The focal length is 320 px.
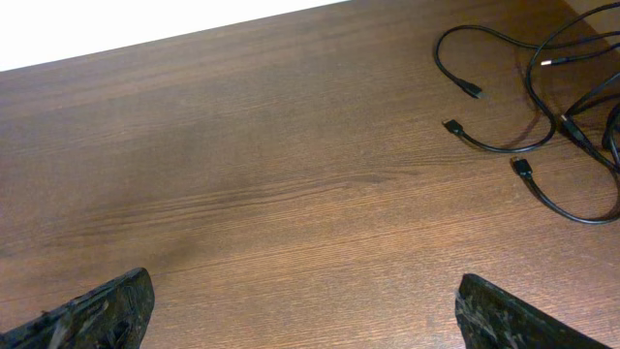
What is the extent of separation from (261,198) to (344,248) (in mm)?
132

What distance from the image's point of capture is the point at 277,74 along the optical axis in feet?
1.81

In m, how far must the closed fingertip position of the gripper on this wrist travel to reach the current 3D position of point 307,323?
0.28

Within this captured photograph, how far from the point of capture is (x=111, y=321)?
76 mm

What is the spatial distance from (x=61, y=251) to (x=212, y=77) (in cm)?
35.3

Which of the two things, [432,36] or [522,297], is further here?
[432,36]

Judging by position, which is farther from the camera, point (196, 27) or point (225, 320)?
point (196, 27)

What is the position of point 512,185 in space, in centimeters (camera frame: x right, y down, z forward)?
(26.5, 1.6, 40.2)

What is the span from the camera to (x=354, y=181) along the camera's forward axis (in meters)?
0.43

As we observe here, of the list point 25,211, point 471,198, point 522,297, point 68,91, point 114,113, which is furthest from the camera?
point 68,91

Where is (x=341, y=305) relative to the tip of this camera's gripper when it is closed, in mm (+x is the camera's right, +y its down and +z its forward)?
(39, 113, 257)

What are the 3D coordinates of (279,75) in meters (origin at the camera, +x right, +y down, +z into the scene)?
(-0.048, -0.172, 0.550)

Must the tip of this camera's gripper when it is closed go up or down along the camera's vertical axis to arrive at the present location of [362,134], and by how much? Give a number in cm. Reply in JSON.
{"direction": "up", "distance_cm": 9.3}

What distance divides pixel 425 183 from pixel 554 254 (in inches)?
6.29

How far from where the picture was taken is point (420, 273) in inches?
14.15

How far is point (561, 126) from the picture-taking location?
44.0 centimetres

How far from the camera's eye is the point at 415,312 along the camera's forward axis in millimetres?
340

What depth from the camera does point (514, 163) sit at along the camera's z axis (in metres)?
0.41

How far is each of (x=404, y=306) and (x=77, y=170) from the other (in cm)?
51.4

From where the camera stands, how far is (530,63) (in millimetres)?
499

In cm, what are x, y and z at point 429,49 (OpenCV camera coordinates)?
(21.3, -21.5, 54.4)

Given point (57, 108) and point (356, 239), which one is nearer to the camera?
point (356, 239)

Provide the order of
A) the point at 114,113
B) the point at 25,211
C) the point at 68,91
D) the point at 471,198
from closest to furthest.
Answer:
1. the point at 471,198
2. the point at 25,211
3. the point at 114,113
4. the point at 68,91

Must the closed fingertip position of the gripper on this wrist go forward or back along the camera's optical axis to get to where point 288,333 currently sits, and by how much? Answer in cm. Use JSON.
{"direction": "forward", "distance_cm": 24.7}

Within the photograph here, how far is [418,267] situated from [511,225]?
12.8 cm

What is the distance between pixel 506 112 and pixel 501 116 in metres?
0.01

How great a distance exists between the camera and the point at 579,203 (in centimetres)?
38.1
